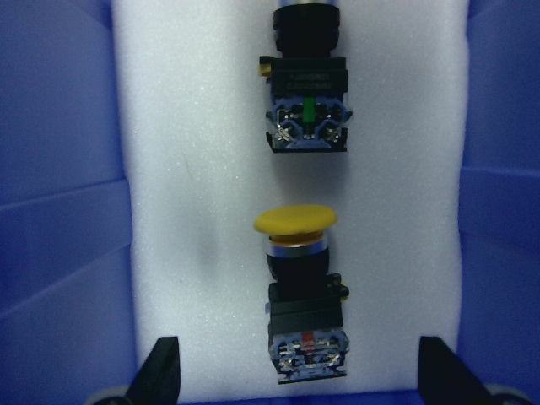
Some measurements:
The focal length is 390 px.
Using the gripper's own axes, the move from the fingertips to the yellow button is 0.1 cm to the left, 4.6 cm up and 2.7 cm forward.
